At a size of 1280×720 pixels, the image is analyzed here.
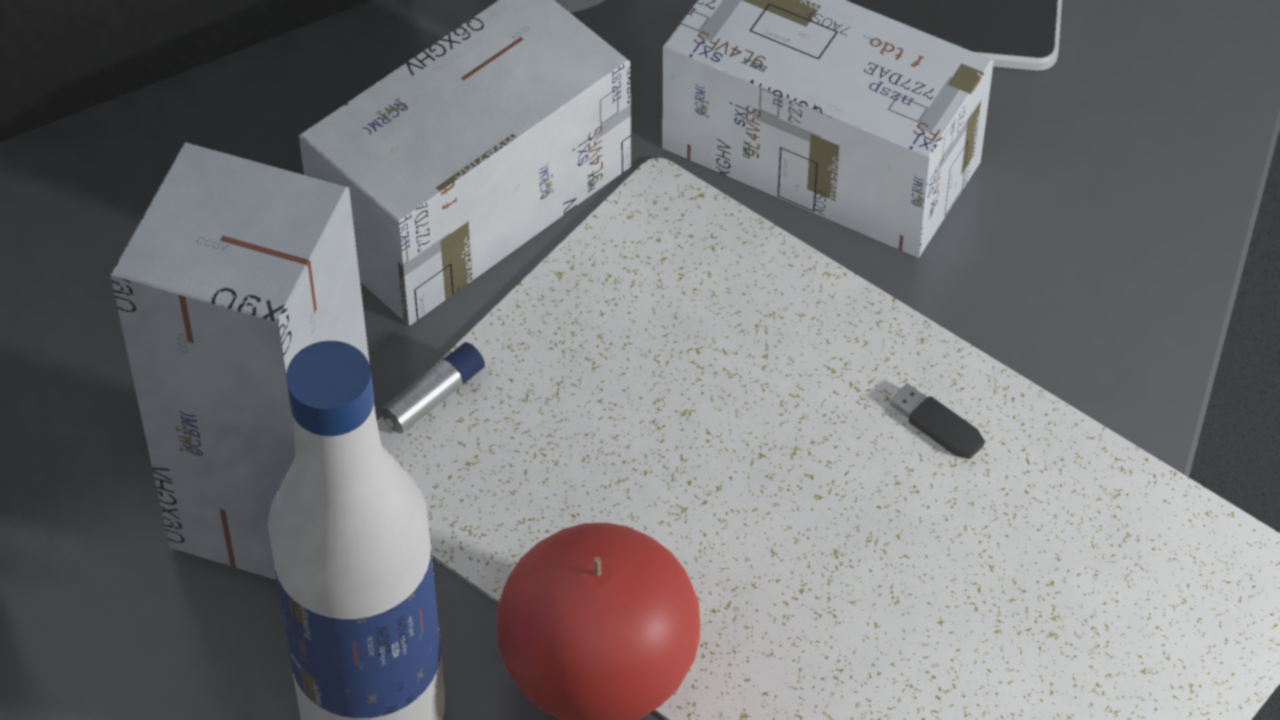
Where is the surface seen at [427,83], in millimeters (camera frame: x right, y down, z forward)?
(-94, -122, 1439)

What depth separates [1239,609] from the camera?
1362 mm

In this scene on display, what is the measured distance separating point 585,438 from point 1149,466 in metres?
0.244

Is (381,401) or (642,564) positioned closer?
(642,564)

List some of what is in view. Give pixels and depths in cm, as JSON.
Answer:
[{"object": "battery", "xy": [432, 387], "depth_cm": 141.4}, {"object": "USB stick", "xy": [938, 422], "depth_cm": 141.0}]

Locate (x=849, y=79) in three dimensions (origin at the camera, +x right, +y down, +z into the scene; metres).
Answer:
(0.093, -0.124, 1.443)

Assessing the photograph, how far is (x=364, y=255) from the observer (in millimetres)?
1445

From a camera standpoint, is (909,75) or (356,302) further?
(909,75)

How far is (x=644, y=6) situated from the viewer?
5.139ft

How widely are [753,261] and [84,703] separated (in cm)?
36.1

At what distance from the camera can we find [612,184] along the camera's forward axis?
1501mm

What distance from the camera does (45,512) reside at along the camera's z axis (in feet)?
4.575

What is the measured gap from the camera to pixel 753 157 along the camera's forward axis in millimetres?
1482

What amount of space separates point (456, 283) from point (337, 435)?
30.9 centimetres

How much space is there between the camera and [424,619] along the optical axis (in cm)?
125.9

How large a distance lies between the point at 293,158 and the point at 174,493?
22.7 centimetres

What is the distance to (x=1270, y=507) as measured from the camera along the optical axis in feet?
7.705
